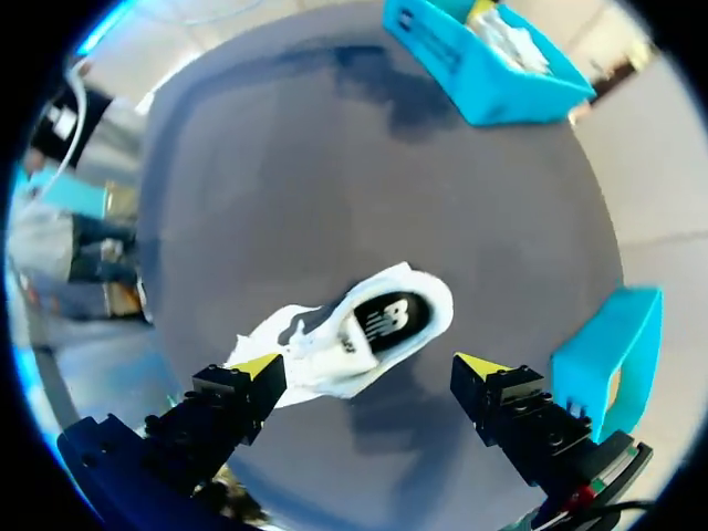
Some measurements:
nearer the camera? the shoe @ column 333, row 343 or point column 462, row 242
The shoe @ column 333, row 343

Determine whether point column 304, row 111 is positioned at a distance of less than 16 cm from the camera. (yes/no)
No

Determine whether point column 343, row 430 is positioned at a distance of less than 20 cm from the camera. (yes/no)
No

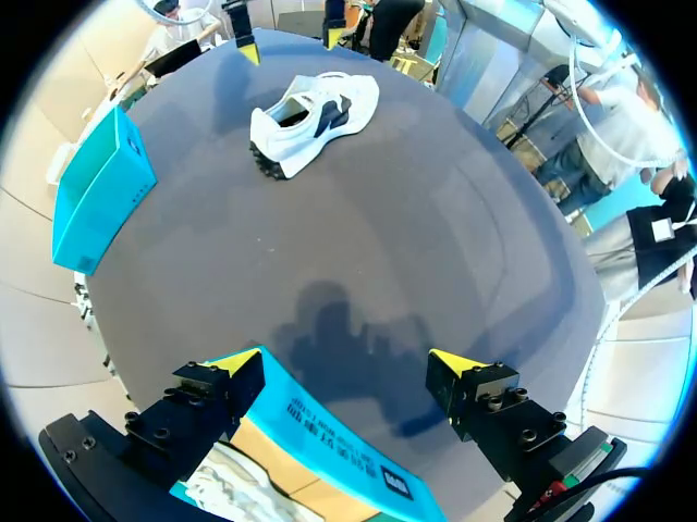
nearer the camera? point column 174, row 178 or the white shoe @ column 310, row 120
The white shoe @ column 310, row 120

Determine whether point column 331, row 390 is positioned at a distance of less than 40 cm from the camera. (yes/no)
Yes

Determine whether point column 366, row 335 is positioned at a distance of less than 10 cm from the camera. (yes/no)
No

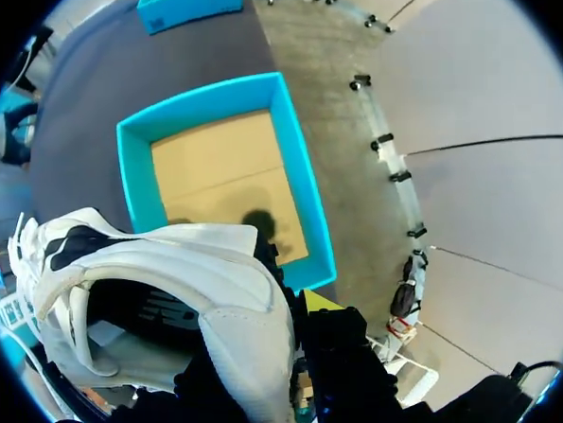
nearer the camera? point column 352, row 155 or the white sneaker @ column 207, row 268
The white sneaker @ column 207, row 268

Determine whether point column 392, row 81 is positioned at a distance of less than 60 cm from the camera. (yes/no)
No

Determine whether point column 272, row 59 is positioned at a distance of less than 100 cm from the camera. (yes/no)
Yes

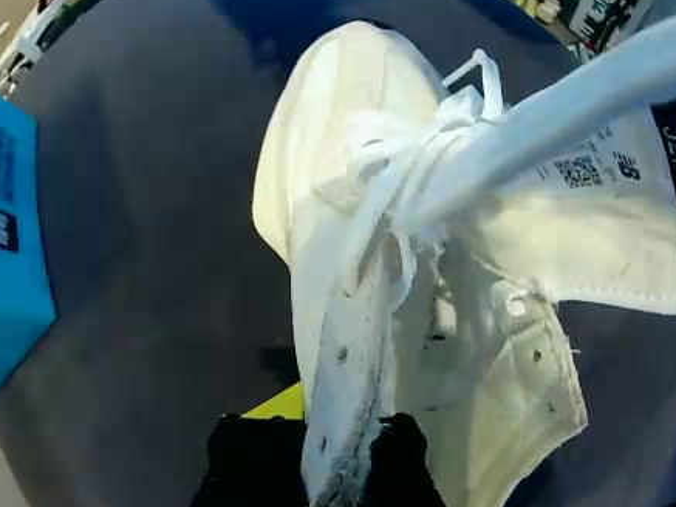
nearer the camera? point column 232, row 11 or point column 98, row 251
Point column 98, row 251

Determine whether point column 294, row 64 is positioned at a distance of less than 20 cm from the camera. (yes/no)
No

Determine whether point column 116, row 107 is positioned at a distance of less than 70 cm from the camera. (yes/no)
Yes

